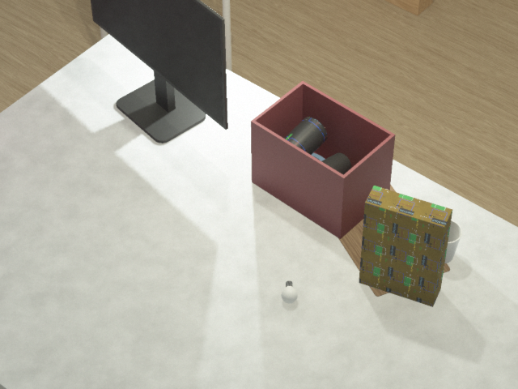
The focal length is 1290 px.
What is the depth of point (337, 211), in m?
3.185
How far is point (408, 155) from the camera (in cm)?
464.5
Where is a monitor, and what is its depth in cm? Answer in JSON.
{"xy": [175, 61], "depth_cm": 335.1}
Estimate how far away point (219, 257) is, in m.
3.213
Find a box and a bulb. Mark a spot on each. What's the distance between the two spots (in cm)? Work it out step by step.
Box: at (404, 245), depth ≈ 298.8 cm
Bulb: at (289, 293), depth ≈ 308.5 cm
Gap across the image ≈ 28.9 cm
Depth gap = 308.5 − 298.8 = 9.7 cm
Total distance = √(gap across the image² + depth gap²) = √(28.9² + 9.7²) = 30.5 cm
